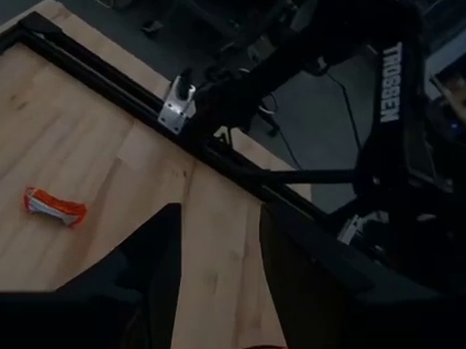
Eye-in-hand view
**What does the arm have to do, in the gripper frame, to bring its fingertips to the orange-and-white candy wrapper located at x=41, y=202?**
left by 20.8 centimetres, down by 15.7 centimetres, forward by 32.6 centimetres

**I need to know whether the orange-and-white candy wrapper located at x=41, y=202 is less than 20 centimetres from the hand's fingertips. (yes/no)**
no

